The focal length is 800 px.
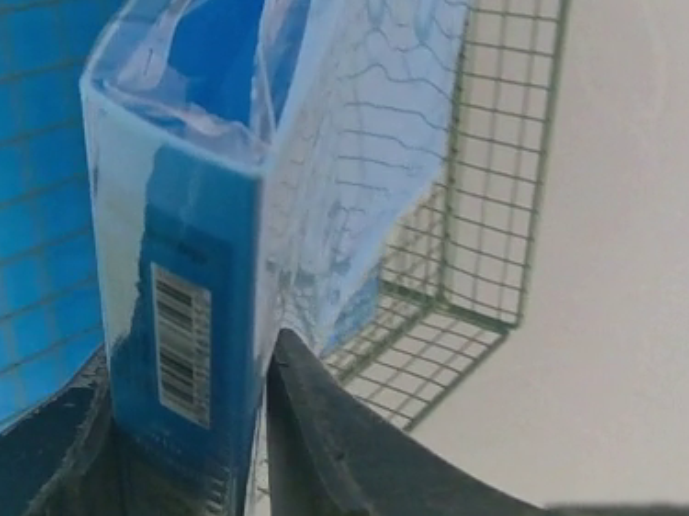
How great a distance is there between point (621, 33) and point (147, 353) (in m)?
0.417

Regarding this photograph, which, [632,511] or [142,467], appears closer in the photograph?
[632,511]

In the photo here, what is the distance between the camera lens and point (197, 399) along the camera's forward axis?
0.308 feet

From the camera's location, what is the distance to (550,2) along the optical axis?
0.468 m

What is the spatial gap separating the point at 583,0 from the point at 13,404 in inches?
14.47

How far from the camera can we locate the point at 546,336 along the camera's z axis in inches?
17.88

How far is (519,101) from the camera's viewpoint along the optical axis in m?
0.474

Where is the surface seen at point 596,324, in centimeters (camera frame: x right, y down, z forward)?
(12.9, 3.4, 44.3)

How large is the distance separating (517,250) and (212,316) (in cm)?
39.7

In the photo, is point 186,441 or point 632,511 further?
point 186,441

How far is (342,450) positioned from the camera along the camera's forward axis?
88 millimetres

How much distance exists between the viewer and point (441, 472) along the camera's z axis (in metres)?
0.083

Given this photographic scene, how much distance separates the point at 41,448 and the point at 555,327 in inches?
15.64

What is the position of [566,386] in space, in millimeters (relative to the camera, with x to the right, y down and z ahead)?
(115, 68, 447)

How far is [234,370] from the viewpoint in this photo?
0.295ft

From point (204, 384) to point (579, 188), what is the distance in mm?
391

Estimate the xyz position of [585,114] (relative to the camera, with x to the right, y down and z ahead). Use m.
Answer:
(0.127, -0.078, 0.455)

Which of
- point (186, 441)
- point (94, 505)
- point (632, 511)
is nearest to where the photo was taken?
point (632, 511)

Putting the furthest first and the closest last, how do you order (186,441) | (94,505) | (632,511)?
(186,441)
(94,505)
(632,511)

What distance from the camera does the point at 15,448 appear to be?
0.271ft

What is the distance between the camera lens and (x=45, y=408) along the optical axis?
0.095 metres

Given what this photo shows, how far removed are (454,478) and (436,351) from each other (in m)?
0.407
